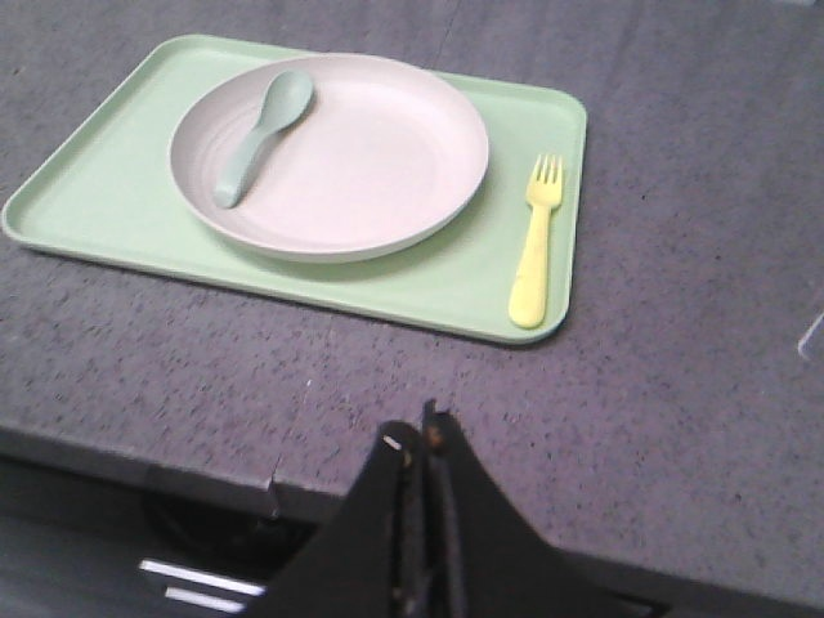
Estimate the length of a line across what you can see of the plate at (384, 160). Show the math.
True size ~ 22.1 cm
Opposite edges: (170, 158), (487, 158)
Size in pixels = 487 - 170 = 317 px
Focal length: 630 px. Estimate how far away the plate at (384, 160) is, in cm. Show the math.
Distance from the camera = focal length * true size / size in pixels = 630 * 22.1 / 317 = 43.9 cm
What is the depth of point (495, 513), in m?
0.081
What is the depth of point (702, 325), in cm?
39.2
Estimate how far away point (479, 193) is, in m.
0.465
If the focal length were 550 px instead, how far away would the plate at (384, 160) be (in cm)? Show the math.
Distance from the camera = focal length * true size / size in pixels = 550 * 22.1 / 317 = 38.3 cm
